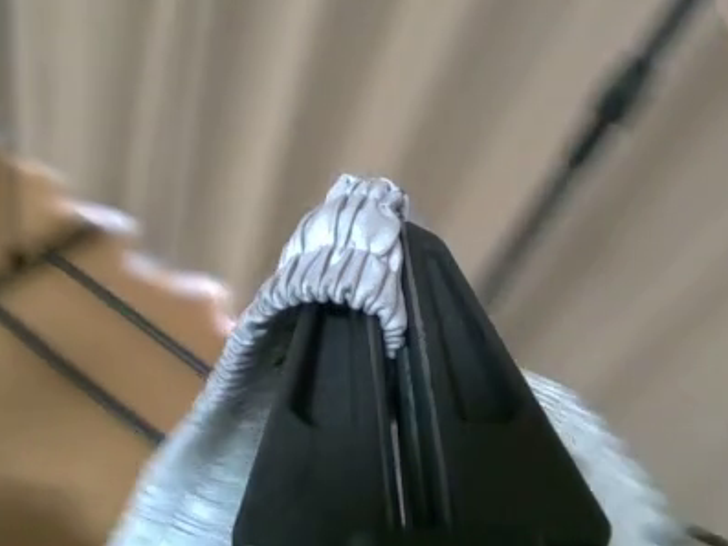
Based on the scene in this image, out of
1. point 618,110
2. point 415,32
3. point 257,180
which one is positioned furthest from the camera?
point 257,180

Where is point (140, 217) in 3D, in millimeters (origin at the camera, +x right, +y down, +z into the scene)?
(-428, -107, 1124)

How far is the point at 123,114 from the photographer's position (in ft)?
3.379

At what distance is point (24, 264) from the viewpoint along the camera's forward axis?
110.3 centimetres

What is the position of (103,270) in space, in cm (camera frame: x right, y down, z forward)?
(-51.5, -0.6, 115.9)

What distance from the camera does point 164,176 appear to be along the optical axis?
1.047 meters

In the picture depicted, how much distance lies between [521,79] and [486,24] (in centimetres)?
8.8

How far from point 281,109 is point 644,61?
55.6 centimetres

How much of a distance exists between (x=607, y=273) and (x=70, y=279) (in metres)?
0.941

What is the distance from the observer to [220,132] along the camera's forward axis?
983 mm

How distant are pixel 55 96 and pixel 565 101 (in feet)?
2.848

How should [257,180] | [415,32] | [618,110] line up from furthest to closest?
1. [257,180]
2. [415,32]
3. [618,110]

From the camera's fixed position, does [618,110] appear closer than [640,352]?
Yes

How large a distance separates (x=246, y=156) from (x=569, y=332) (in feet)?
1.869

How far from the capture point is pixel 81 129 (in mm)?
1101

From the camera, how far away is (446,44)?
703mm

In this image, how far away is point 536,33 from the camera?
69.6cm

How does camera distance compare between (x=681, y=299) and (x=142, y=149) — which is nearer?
(x=681, y=299)

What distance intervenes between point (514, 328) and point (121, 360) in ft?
2.209

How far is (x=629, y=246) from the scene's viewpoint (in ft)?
2.475

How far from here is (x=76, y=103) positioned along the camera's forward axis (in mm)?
1060

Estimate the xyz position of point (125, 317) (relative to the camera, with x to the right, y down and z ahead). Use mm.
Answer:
(-447, 84, 1102)
